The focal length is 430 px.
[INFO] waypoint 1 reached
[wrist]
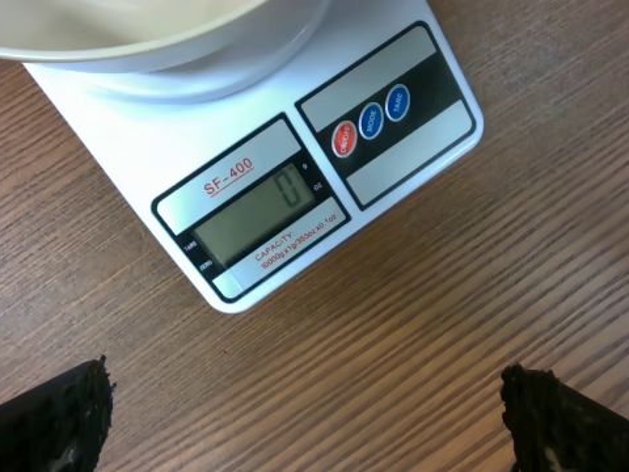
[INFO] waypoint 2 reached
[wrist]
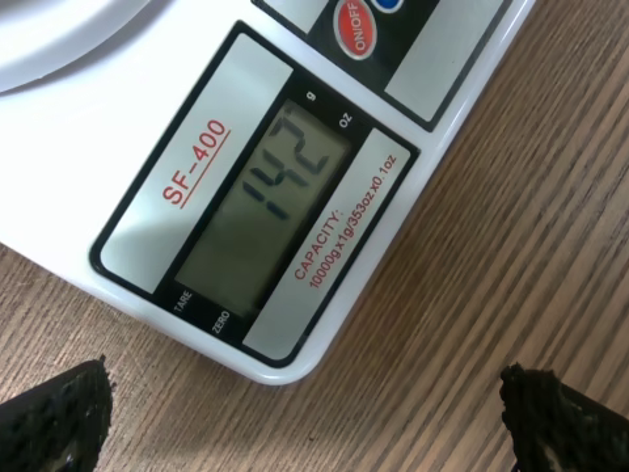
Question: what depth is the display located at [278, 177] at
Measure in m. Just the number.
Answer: 0.105

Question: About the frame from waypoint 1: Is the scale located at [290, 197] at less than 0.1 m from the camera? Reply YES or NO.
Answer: NO

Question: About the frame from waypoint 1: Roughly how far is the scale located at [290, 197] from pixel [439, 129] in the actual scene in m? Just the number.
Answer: 0.075

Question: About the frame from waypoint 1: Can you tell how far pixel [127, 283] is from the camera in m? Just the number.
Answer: 0.198

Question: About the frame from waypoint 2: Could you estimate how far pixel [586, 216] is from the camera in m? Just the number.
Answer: 0.133

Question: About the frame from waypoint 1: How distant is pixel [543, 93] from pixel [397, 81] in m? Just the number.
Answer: 0.087

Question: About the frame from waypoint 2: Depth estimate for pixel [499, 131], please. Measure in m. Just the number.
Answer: 0.130

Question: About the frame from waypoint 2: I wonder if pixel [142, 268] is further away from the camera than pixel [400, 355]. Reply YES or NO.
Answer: NO

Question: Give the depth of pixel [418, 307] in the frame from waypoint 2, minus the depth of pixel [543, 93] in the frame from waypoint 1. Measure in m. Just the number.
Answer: -0.087

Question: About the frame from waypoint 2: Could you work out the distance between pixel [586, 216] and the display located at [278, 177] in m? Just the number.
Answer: 0.100

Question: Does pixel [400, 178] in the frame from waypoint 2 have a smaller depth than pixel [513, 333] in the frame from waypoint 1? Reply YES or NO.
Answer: YES

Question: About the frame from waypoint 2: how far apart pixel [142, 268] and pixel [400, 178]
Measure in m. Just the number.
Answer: 0.067

